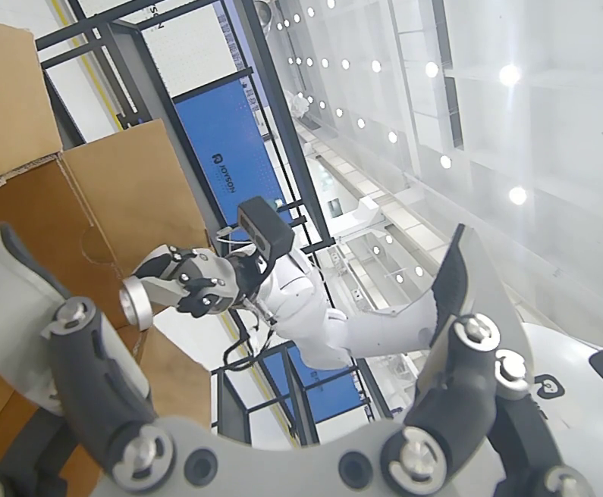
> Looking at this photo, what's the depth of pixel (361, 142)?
~788.5 centimetres
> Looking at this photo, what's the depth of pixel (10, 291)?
~8.4 centimetres
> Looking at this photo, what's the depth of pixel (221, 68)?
~260.5 centimetres
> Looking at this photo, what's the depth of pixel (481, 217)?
~612.5 centimetres
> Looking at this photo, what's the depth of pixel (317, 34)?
~740.7 centimetres
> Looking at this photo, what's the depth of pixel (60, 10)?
~224.1 centimetres
